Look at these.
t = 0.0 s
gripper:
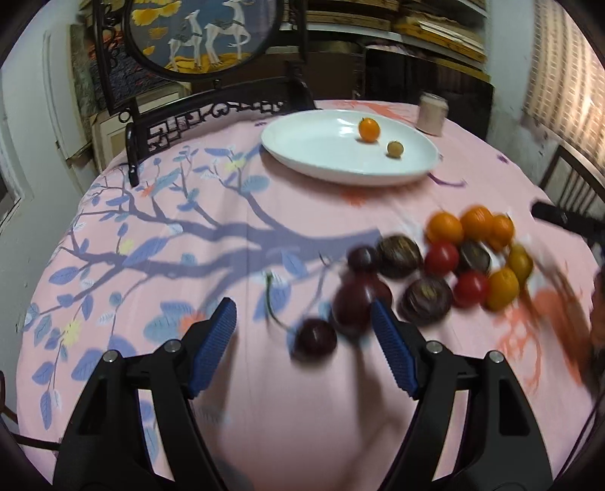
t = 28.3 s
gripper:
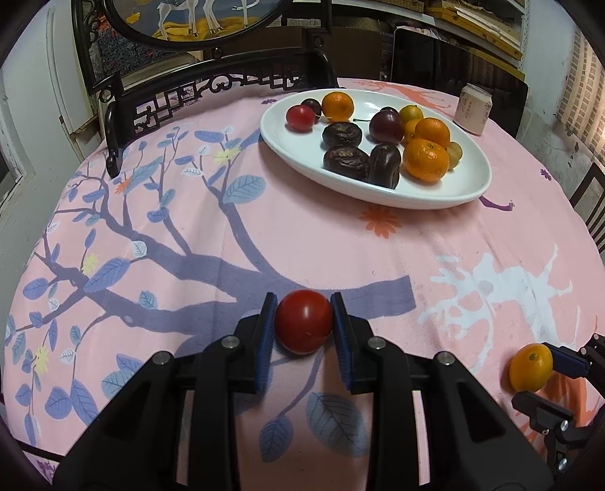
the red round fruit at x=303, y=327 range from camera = 100 mm
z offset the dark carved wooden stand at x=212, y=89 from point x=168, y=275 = 151 mm
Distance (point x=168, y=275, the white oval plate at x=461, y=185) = 271 mm
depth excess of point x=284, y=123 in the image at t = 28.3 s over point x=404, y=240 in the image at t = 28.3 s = 80 mm
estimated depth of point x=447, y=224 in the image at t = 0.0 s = 176 mm
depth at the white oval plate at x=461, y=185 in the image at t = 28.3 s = 191 mm
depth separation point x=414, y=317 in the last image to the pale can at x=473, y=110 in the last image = 155 mm
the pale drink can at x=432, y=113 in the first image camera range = 385 mm
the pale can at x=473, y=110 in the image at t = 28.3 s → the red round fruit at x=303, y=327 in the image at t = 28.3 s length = 442 mm
